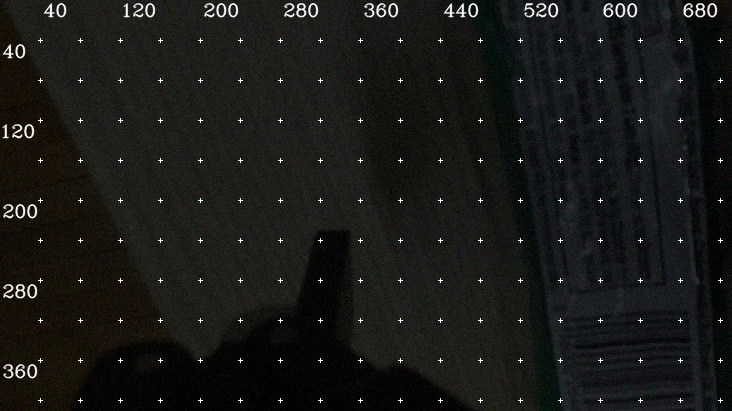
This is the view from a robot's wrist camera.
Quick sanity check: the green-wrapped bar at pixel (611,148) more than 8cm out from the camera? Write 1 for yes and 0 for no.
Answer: 1
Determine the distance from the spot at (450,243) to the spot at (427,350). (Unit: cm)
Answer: 3.2cm.
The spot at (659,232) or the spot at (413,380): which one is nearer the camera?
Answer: The spot at (413,380).
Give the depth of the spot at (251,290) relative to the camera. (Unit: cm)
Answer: 19.9cm.
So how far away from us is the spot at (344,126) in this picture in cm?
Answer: 17.3cm.
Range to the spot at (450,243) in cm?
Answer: 18.1cm.
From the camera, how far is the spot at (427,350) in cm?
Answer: 19.6cm.
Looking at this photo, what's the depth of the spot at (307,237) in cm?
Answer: 18.9cm.
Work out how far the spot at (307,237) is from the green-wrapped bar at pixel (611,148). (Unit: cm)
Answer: 8.1cm.
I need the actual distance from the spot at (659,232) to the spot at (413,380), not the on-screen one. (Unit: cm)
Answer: 7.1cm.
